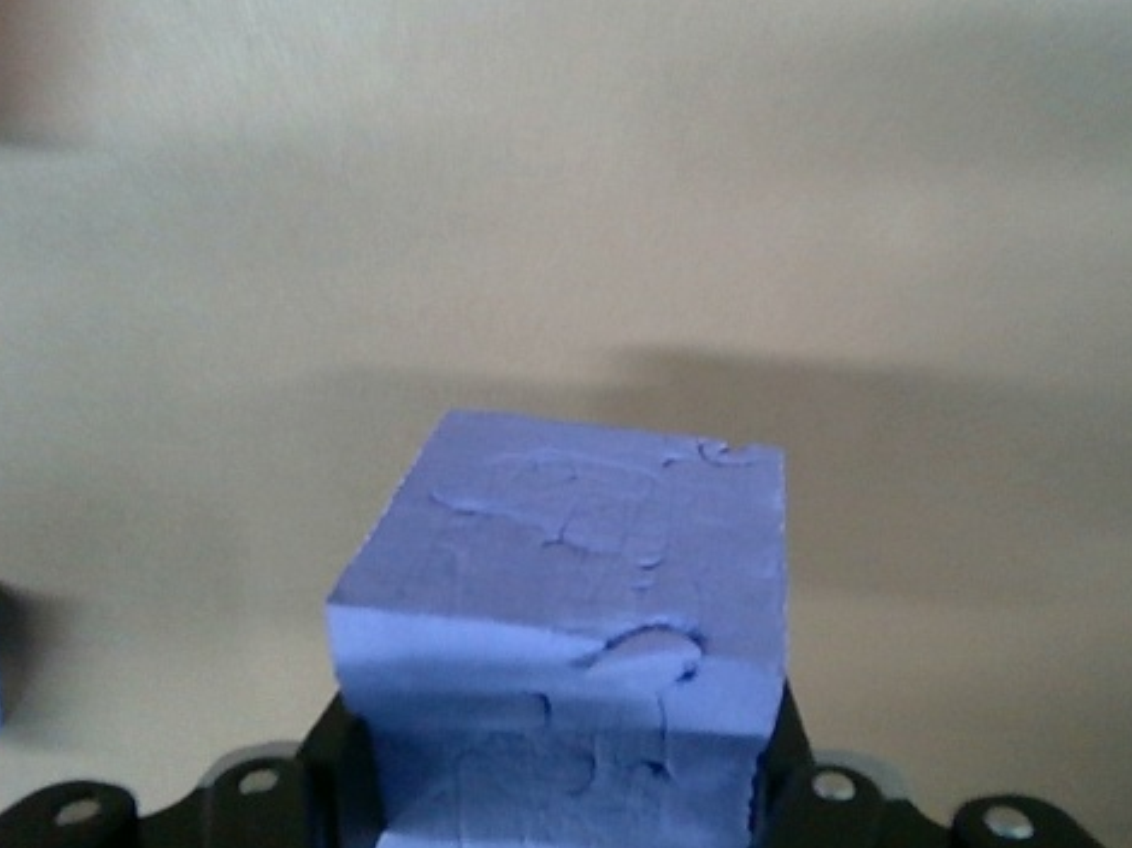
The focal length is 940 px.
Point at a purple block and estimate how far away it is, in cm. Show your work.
Position in the image: (559, 610)
Opposite edges: (332, 649), (777, 706)
Size in the image = sqrt((777 - 332)**2 + (706 - 649)**2) = 449 px
Physical size ~ 5.8 cm
Depth = focal length * physical size / size in the image = 940 * 5.8 / 449 = 12.1 cm
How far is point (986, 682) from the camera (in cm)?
25.3
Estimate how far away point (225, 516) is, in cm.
25.6
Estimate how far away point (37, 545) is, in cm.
26.5
